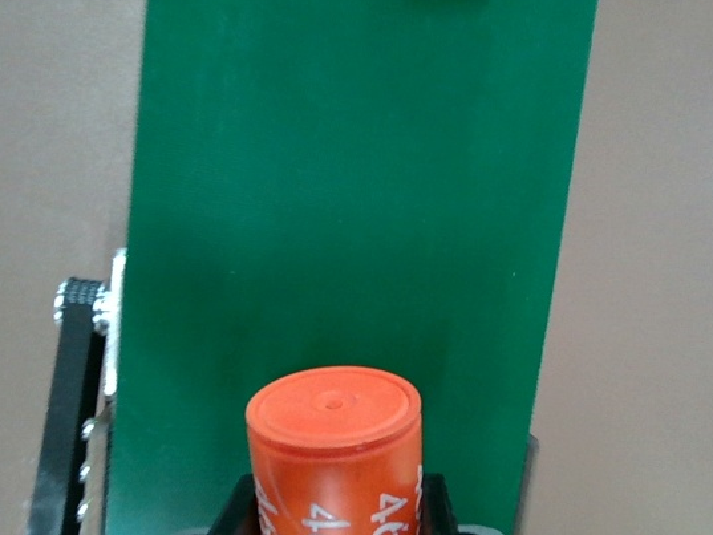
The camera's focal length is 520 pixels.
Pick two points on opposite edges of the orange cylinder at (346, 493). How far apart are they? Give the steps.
Actual size: about 4.1 cm
Endpoints: (257, 495), (420, 492)
Size in the image = sqrt((420 - 257)^2 + (495 - 492)^2) = 163 px
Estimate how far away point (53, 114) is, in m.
0.212
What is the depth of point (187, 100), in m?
0.159
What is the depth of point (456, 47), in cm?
17.6
